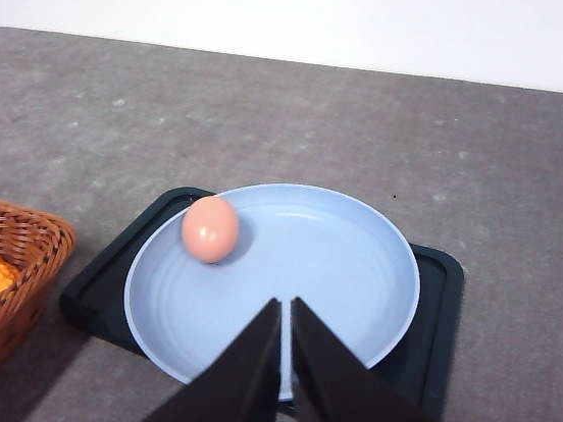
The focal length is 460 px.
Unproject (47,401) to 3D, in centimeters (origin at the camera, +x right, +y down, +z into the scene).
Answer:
(-14.0, 11.4, 28.1)

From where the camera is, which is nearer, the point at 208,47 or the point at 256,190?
the point at 256,190

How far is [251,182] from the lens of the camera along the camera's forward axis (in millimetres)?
451

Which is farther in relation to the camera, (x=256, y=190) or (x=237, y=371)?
(x=256, y=190)

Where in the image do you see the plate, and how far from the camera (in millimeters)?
[357, 305], 320 millimeters

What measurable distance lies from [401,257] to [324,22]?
43.7 cm

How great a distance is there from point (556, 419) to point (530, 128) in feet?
1.17

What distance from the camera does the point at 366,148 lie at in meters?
0.50

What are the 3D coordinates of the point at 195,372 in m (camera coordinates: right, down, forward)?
(-0.051, 0.095, 0.275)

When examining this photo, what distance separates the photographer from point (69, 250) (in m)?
0.30

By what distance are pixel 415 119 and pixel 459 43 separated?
0.483ft

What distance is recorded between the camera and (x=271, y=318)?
0.11 m

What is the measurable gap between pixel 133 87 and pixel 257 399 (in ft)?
2.03

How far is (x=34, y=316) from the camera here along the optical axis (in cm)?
31.2

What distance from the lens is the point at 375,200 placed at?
0.43 m

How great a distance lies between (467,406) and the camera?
0.900 ft

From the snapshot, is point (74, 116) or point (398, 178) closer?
point (398, 178)

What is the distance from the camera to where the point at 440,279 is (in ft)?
1.13
